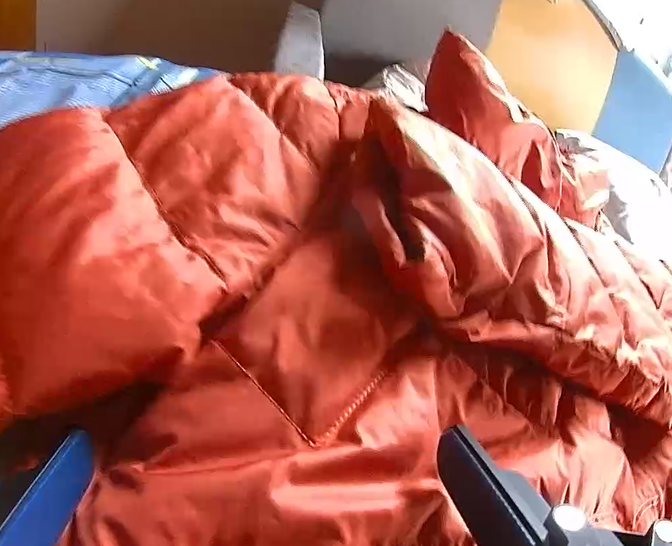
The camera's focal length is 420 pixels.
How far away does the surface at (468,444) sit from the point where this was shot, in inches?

3.7 in

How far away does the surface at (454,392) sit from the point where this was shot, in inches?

5.0 in

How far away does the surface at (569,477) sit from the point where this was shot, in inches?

4.6 in

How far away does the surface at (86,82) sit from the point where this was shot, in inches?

9.1 in

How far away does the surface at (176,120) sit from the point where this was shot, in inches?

6.8 in

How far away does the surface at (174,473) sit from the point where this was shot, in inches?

3.3 in

